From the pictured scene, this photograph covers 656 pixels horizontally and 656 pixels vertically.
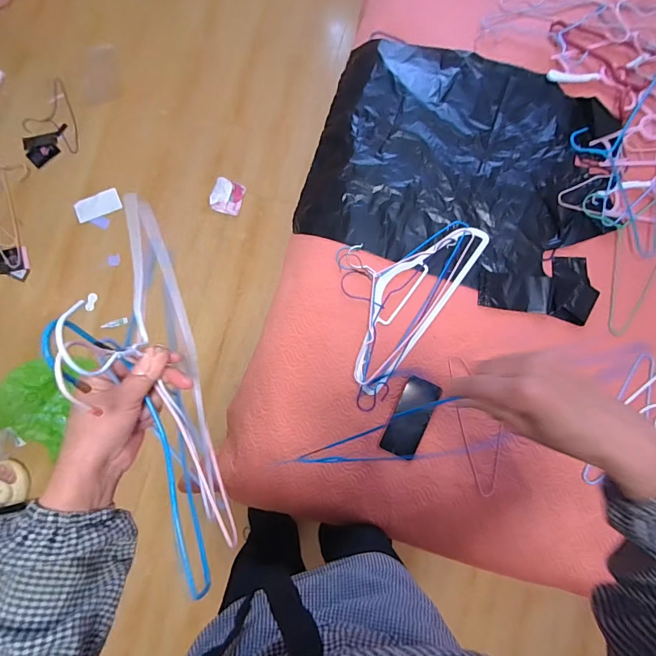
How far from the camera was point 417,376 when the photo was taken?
31.21 inches

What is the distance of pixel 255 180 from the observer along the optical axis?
142.1cm

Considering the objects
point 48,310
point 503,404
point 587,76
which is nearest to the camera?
point 503,404

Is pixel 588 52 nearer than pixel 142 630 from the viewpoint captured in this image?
Yes

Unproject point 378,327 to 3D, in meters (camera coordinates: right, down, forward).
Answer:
(0.107, 0.000, 0.802)

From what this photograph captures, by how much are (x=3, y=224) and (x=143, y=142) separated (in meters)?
0.543

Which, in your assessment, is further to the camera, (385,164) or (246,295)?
(246,295)

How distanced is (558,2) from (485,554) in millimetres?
1241

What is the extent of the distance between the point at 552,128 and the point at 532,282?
361mm

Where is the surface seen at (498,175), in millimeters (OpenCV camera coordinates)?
(379, -334, 851)

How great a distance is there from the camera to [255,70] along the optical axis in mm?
1474

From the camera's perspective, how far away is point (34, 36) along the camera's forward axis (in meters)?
1.488

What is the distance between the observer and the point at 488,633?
3.721 feet

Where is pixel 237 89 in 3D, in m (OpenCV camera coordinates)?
(-0.314, -0.848, 1.450)

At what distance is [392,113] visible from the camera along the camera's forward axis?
0.865 metres

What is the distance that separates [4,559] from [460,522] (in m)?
0.713

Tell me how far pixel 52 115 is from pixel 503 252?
1.593m

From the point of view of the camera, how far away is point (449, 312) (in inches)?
31.66

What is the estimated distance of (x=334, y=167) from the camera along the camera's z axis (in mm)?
872

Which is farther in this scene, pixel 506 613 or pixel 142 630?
pixel 142 630

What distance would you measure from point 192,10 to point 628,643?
6.520 feet

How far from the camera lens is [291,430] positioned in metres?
0.804

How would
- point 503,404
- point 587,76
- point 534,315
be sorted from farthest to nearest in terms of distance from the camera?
point 587,76 > point 534,315 > point 503,404
